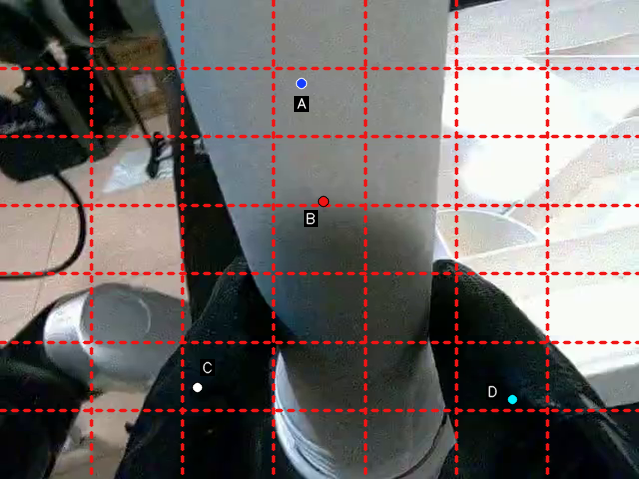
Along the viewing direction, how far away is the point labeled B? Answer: Around 0.064 metres
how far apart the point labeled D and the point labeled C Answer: Around 0.054 metres
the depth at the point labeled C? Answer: Around 0.067 metres
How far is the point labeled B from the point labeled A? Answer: Around 0.019 metres
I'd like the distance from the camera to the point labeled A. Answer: Around 0.053 metres
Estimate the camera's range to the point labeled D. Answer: Around 0.066 metres
